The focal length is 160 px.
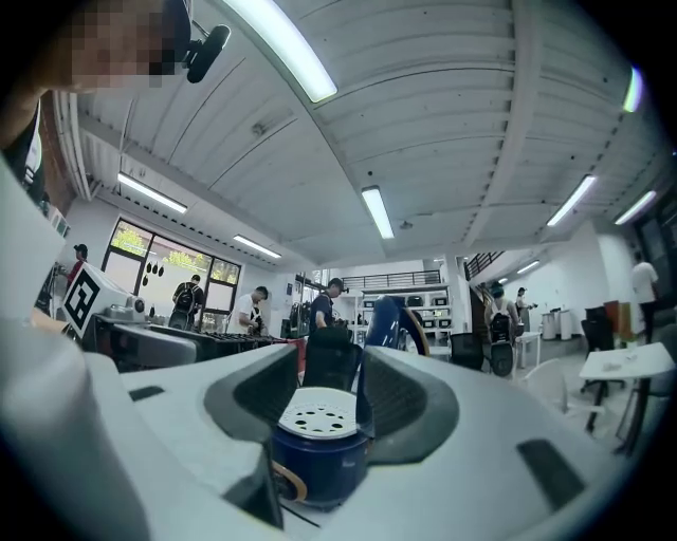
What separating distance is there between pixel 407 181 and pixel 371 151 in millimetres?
639

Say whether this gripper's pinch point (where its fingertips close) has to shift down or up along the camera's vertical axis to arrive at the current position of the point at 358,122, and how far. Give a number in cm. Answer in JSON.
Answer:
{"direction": "up", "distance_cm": 141.4}

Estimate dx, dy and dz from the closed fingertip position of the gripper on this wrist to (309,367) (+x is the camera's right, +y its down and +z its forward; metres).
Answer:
(-0.176, 0.813, 1.157)

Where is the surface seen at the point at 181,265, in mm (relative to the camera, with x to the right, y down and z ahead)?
(-3502, -67, 2948)

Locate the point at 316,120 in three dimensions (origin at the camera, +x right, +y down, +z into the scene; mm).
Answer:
(-112, -1229, 1043)

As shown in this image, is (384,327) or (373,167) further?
(373,167)

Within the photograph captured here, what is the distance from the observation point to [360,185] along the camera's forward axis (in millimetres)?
1937

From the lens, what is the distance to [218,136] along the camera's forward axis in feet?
3.93

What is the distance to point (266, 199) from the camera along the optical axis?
7.333 ft

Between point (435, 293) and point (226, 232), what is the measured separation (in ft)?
15.47

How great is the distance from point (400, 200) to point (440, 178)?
0.64 meters

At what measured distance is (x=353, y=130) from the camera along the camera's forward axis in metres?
1.25

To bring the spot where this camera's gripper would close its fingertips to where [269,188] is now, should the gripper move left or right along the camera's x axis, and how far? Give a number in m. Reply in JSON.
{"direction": "left", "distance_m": 0.848}

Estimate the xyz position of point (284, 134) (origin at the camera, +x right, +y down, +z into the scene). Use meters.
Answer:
(-0.462, -1.341, 1.287)

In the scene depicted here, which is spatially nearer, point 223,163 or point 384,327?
point 384,327

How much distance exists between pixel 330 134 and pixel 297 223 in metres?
1.72

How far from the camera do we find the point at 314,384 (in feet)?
3.85

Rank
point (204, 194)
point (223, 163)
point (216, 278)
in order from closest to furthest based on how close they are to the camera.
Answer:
point (223, 163), point (204, 194), point (216, 278)

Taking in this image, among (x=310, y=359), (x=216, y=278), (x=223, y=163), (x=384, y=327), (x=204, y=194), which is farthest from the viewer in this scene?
(x=216, y=278)

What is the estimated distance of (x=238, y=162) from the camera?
1.57 metres

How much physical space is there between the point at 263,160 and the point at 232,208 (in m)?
1.18

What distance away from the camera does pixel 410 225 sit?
209.6 centimetres

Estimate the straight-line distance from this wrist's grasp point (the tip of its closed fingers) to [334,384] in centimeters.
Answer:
133.0

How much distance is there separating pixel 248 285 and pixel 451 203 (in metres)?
5.13

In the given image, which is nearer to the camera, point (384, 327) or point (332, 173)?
point (384, 327)

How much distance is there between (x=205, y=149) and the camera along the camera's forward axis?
51.68 inches

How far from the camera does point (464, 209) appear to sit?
6.636 feet
